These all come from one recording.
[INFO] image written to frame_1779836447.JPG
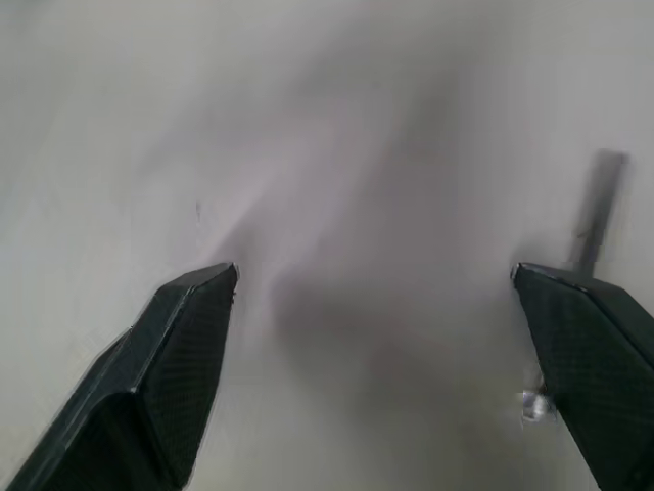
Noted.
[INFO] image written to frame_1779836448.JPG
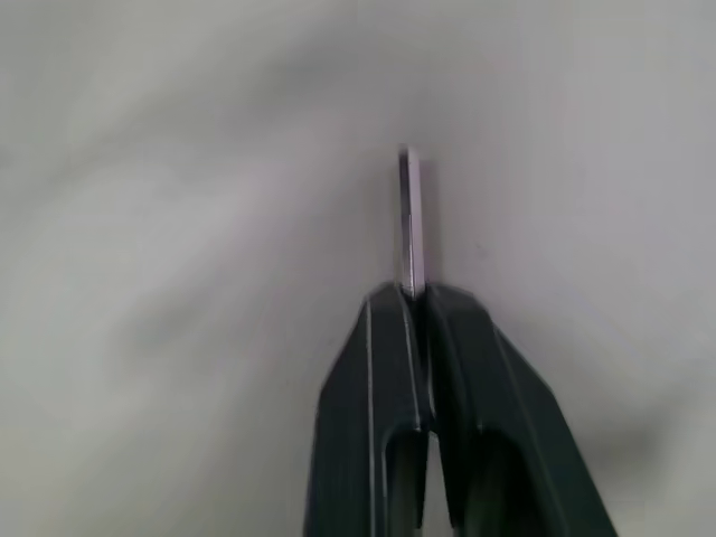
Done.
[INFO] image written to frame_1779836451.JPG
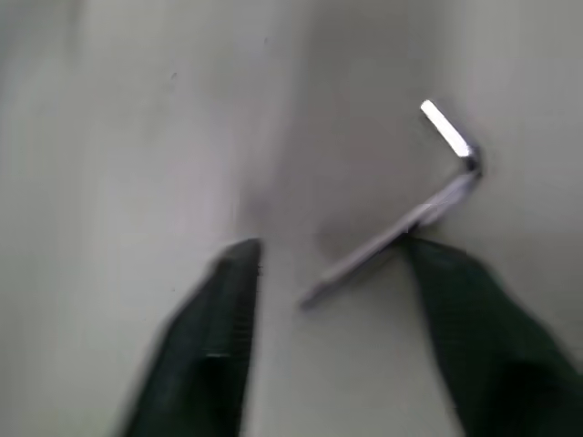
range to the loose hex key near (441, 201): 9.2 cm
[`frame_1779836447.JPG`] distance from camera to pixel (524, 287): 9.5 cm
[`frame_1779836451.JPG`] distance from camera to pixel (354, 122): 10.3 cm
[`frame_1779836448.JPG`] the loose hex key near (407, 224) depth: 10.0 cm
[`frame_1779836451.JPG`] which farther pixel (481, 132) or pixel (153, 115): pixel (153, 115)
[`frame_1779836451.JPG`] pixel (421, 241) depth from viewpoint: 8.9 cm
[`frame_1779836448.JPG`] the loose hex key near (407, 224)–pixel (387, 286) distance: 1.6 cm
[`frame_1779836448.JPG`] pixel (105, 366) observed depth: 9.5 cm
